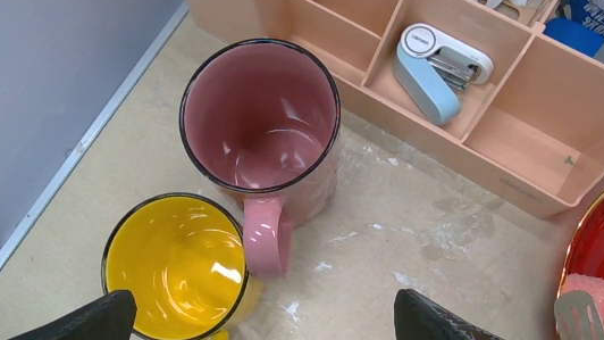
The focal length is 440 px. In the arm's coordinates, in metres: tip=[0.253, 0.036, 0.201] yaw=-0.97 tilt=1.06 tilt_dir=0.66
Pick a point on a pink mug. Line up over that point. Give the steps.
Pink mug: pixel (260, 105)
Where the gripper would land: (297, 314)
Offset right in the picture: about -0.019 m
Offset up in the picture: about 0.134 m
Picture right, in the arm's axes = (cos(yaw), sin(yaw)) = (cos(-0.97), sin(-0.97)) = (0.565, -0.825)
Picture up, in the arm's axes = (-sin(yaw), cos(yaw)) = (0.825, 0.565)
Move = offset right * picture right + offset up * picture up = -0.019 * (0.565, -0.825) + 0.134 * (0.825, 0.565) = (0.100, 0.091) m
Target = tip + move = (0.253, 0.036) + (0.100, 0.091) = (0.353, 0.127) m
Length of the move = sqrt(0.100^2 + 0.091^2) = 0.135 m
Lined up already (within 0.02 m)? 0.135 >= 0.02, so no
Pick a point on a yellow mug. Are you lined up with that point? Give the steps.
Yellow mug: pixel (174, 250)
Where the gripper would land: (297, 314)
Offset right in the picture: about -0.090 m
Offset up in the picture: about 0.046 m
Picture right, in the arm's axes = (cos(yaw), sin(yaw)) = (cos(-0.97), sin(-0.97)) = (0.565, -0.825)
Picture up, in the arm's axes = (-sin(yaw), cos(yaw)) = (0.825, 0.565)
Move = offset right * picture right + offset up * picture up = -0.090 * (0.565, -0.825) + 0.046 * (0.825, 0.565) = (-0.013, 0.100) m
Target = tip + move = (0.253, 0.036) + (-0.013, 0.100) = (0.240, 0.136) m
Length of the move = sqrt((-0.013)^2 + 0.100^2) = 0.101 m
Lined up (within 0.02 m)? 0.101 >= 0.02, so no
